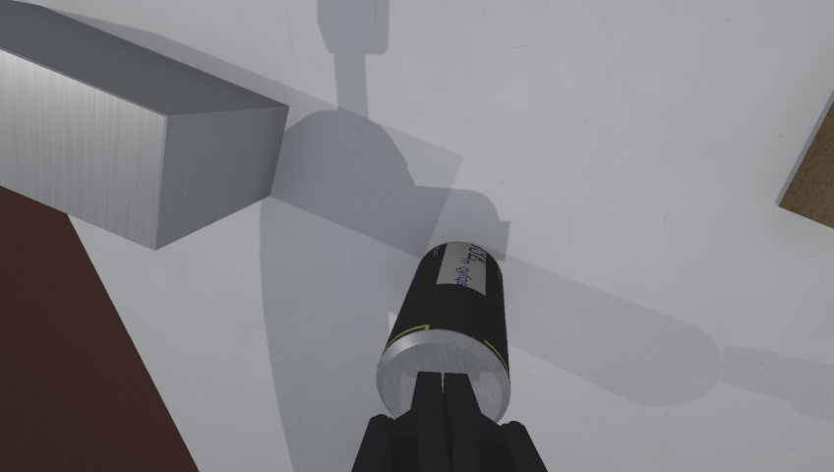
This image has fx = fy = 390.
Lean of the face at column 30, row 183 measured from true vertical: 90°
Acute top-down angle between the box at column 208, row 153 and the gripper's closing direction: 18°
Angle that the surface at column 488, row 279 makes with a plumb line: 0°
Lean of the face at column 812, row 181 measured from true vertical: 0°
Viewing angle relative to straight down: 23°
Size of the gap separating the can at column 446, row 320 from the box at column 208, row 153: 0.127 m
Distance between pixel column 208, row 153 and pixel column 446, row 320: 0.153 m
